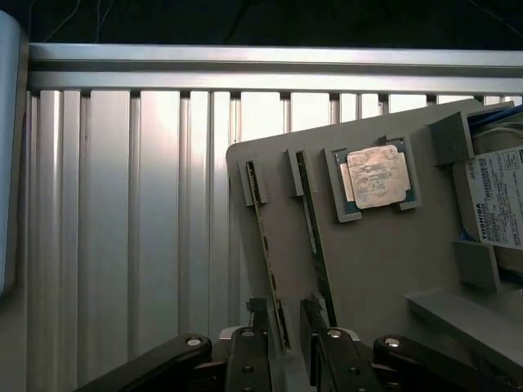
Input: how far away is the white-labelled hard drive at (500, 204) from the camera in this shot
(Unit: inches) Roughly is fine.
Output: 8
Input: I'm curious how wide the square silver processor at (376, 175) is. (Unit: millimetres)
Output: 43
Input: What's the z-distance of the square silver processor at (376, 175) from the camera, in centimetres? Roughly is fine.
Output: 24
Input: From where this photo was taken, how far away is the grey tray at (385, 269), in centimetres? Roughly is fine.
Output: 25
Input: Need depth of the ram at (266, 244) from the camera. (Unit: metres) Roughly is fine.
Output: 0.24
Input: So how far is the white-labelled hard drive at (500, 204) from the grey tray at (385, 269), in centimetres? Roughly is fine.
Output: 9
